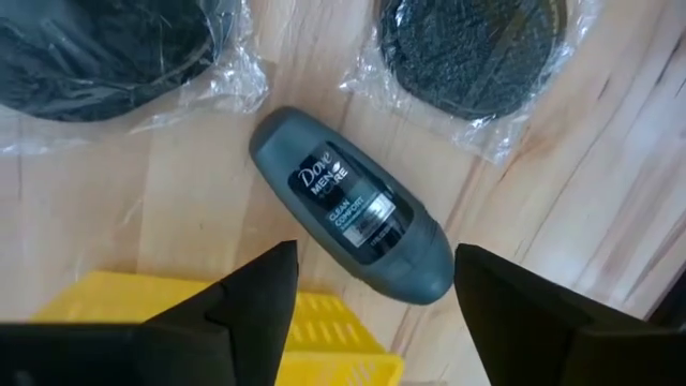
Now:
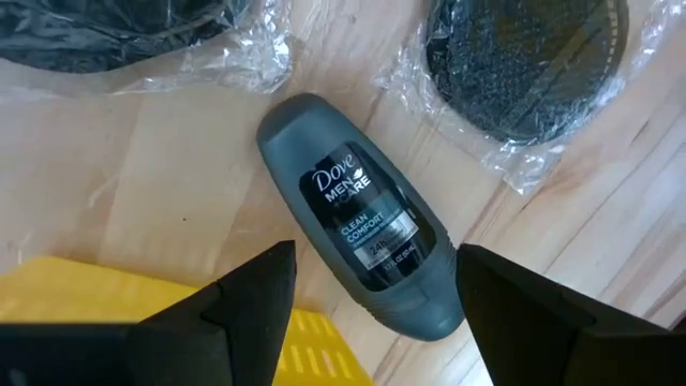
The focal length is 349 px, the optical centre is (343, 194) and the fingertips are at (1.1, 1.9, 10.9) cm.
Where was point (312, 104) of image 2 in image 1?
[289, 115]
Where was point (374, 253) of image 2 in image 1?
[360, 232]
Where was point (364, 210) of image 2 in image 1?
[346, 197]
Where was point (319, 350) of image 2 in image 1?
[331, 323]
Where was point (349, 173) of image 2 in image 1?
[328, 168]
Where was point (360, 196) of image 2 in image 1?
[341, 186]
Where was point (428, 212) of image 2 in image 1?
[404, 192]
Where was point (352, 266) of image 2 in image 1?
[343, 246]
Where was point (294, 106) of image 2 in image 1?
[275, 119]
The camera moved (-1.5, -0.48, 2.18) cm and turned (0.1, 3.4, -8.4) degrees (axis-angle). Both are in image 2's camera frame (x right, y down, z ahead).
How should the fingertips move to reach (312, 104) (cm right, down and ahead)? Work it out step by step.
Same point in image 1: (289, 115)
Lens distortion: small
With the camera's turn undone = (289, 115) rotated by (-0.1, -3.4, 8.4) degrees = (280, 106)
Disparity in x = 280 - 312 = -32 px
Pixels from centre = 280 - 343 = -63 px
Depth = (focal length · move right - pixels from centre · move ahead) / disparity = (349 · (-1.5) - (-63) · 2.18) / (-32) = (-523.5 - (-137.34)) / (-32) = -386.16 / (-32) = 12.1 cm
Right of the camera = (x - centre x) · depth / focal length = (312 - 343) · 12.1 / 349 = -1.1 cm
Down from the camera = (y - centre y) · depth / focal length = (104 - 194) · 12.1 / 349 = -3.1 cm
Offset = (right, down, depth) - fingertips = (-1.1, -3.1, 12.1) - (1.1, 1.9, 10.9) = (-2.2, -5.0, 1.2) cm
Between the fingers? no
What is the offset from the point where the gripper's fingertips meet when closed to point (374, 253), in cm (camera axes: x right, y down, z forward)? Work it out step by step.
Same point in image 1: (360, 232)
Lens distortion: small
With the camera's turn undone = (360, 232) rotated by (-0.1, -3.4, 8.4) degrees = (334, 233)
Disparity in x = 334 - 374 = -40 px
Pixels from centre = 334 - 343 = -9 px
Depth = (focal length · move right - pixels from centre · move ahead) / disparity = (349 · (-1.5) - (-9) · 2.18) / (-40) = (-523.5 - (-19.62)) / (-40) = -503.88 / (-40) = 12.6 cm
Right of the camera = (x - centre x) · depth / focal length = (374 - 343) · 12.6 / 349 = 1.1 cm
Down from the camera = (y - centre y) · depth / focal length = (253 - 194) · 12.6 / 349 = 2.1 cm
Offset = (right, down, depth) - fingertips = (1.1, 2.1, 12.6) - (1.1, 1.9, 10.9) = (0.0, 0.2, 1.7) cm
Between the fingers? maybe
